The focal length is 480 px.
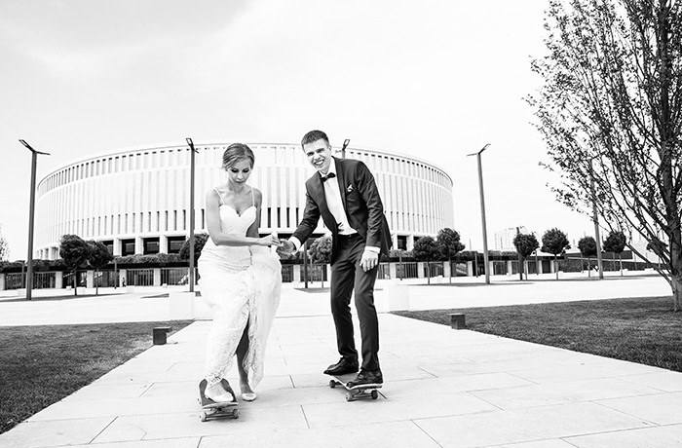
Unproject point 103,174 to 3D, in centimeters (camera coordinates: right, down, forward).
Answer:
(-3544, -735, 7244)

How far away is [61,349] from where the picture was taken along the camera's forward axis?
23.3 feet

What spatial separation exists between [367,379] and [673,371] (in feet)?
9.42

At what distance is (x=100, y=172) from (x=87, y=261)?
42.9 m

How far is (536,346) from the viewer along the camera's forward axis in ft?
20.3

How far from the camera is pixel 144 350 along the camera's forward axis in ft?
23.0

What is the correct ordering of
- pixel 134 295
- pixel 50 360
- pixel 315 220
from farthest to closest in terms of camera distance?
pixel 134 295 → pixel 50 360 → pixel 315 220

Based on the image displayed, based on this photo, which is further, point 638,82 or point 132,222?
point 132,222

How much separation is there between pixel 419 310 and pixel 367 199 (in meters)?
9.73

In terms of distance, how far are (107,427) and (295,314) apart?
32.9 ft

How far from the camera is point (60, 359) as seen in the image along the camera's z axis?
6.06 metres

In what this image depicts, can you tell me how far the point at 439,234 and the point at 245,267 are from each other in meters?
36.2

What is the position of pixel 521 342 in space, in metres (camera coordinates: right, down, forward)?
(2.46, 1.61, 6.60)

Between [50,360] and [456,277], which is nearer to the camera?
[50,360]

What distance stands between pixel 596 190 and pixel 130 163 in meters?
72.0

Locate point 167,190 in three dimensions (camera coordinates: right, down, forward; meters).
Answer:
(-25.15, -4.86, 70.12)

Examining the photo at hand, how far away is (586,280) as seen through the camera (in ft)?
111

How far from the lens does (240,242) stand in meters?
3.45

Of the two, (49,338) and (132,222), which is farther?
(132,222)

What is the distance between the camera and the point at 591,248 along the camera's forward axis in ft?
152

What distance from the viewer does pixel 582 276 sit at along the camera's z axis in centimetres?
5072

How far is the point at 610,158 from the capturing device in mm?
10047

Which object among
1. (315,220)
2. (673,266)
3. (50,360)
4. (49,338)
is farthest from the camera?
(673,266)
